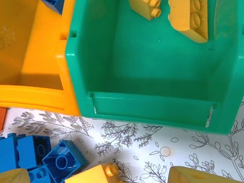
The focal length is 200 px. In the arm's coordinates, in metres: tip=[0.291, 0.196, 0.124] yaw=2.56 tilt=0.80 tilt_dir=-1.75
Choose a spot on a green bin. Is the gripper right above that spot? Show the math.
Green bin: pixel (147, 104)
Going straight down, the gripper lands at: (141, 166)
Gap right in the image ≈ 0.016 m
Gap up in the image ≈ 0.048 m
Image right, in the arm's axes = (cos(yaw), sin(yaw)) = (cos(2.56), sin(2.56)) = (-0.836, 0.549)
Image up, in the arm's axes = (-sin(yaw), cos(yaw)) = (-0.549, -0.836)
Move = gap right × image right + gap up × image up = 0.016 × (-0.836, 0.549) + 0.048 × (-0.549, -0.836) = (-0.040, -0.031) m
Target = tip + move = (0.291, 0.196) + (-0.040, -0.031) = (0.251, 0.165) m
Length of the move = √((-0.040)² + (-0.031)²) = 0.051 m
Lined up (within 0.02 m)? 0.051 ≥ 0.02, so no
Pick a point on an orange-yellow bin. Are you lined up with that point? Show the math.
Orange-yellow bin: pixel (17, 86)
Going straight down, the gripper lands at: (141, 166)
Gap right in the image ≈ -0.113 m
Gap up in the image ≈ 0.080 m
Image right, in the arm's axes = (cos(yaw), sin(yaw)) = (cos(2.56), sin(2.56)) = (-0.836, 0.549)
Image up, in the arm's axes = (-sin(yaw), cos(yaw)) = (-0.549, -0.836)
Move = gap right × image right + gap up × image up = -0.113 × (-0.836, 0.549) + 0.080 × (-0.549, -0.836) = (0.051, -0.129) m
Target = tip + move = (0.291, 0.196) + (0.051, -0.129) = (0.342, 0.067) m
Length of the move = √(0.051² + (-0.129)²) = 0.139 m
Lined up (within 0.02 m)? 0.139 ≥ 0.02, so no
